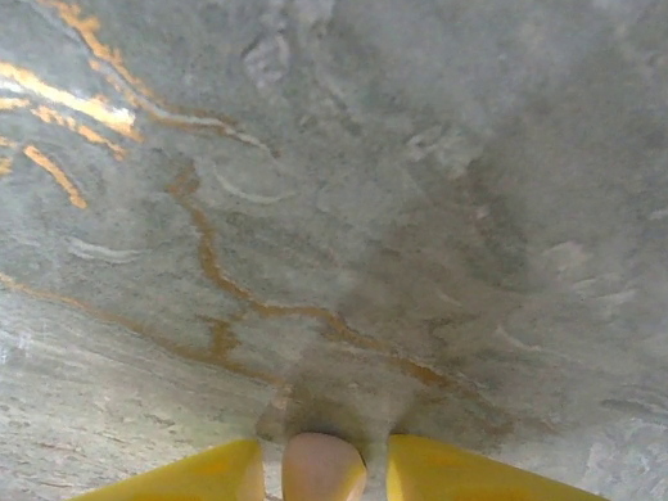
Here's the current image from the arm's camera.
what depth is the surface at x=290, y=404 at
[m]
0.083 m.

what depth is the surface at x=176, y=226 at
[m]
0.059 m.

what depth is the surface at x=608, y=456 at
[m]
0.095 m.

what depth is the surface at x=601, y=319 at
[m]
0.070 m.

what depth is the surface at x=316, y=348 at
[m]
0.074 m.

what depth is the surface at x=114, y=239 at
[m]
0.060 m.

